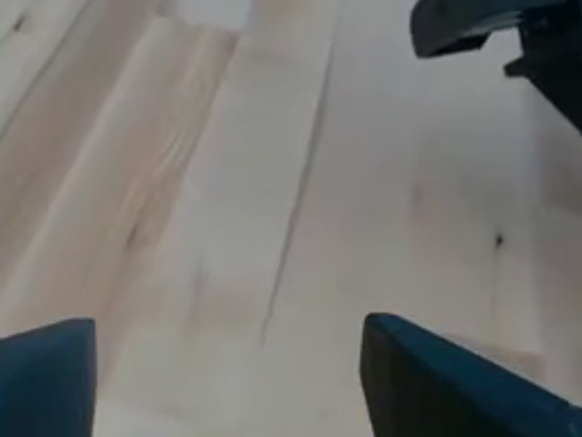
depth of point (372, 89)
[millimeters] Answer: 343 mm
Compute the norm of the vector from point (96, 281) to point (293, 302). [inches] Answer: 2.7 in
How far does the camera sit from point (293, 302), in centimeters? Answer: 25.5 cm
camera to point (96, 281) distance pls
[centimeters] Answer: 24.5 cm
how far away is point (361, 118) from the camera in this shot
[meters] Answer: 0.328 m
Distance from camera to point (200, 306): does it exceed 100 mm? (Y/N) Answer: Y
